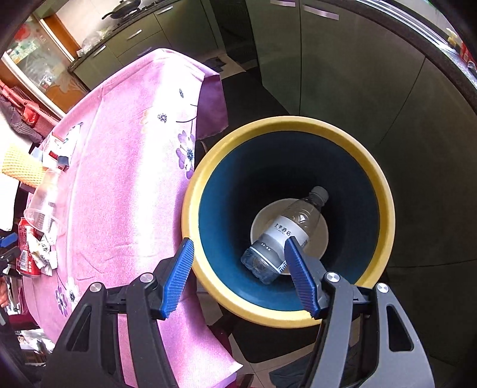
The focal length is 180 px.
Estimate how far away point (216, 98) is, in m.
0.424
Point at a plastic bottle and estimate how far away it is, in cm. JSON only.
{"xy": [264, 258], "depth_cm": 22.7}
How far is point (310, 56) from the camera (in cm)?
45.1
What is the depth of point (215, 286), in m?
0.149
